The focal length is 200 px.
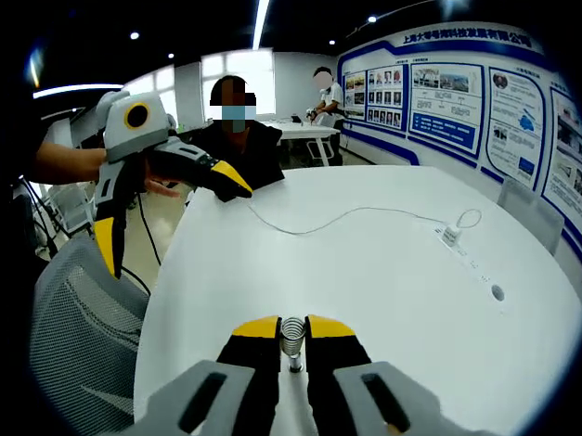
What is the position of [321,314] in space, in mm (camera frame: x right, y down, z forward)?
(39, 122, 226)

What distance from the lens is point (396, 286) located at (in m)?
0.253

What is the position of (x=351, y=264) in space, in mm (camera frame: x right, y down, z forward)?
(98, 76, 300)

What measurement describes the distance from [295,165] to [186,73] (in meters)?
3.648

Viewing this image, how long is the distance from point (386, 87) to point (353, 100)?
3.745ft

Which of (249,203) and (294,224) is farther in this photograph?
(249,203)

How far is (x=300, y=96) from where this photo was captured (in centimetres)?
386.7

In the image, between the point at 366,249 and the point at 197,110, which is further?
the point at 197,110

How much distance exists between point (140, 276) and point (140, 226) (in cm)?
96.2

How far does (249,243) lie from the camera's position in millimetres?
360

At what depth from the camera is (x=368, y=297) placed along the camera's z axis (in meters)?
0.243

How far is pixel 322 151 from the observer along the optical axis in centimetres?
209.2

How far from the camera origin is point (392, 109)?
2.397 metres

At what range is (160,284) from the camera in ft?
0.878

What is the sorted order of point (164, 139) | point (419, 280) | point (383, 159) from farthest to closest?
point (383, 159) → point (419, 280) → point (164, 139)

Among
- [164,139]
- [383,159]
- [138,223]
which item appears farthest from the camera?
[383,159]

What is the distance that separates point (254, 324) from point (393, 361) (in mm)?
188

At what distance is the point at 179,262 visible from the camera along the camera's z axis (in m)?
0.316

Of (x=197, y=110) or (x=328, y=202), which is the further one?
(x=197, y=110)

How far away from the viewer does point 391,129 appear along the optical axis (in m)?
2.577

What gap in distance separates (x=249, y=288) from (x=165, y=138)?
229mm

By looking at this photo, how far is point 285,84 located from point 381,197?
4368mm

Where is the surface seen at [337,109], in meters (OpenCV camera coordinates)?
(0.625, -1.486, 2.337)
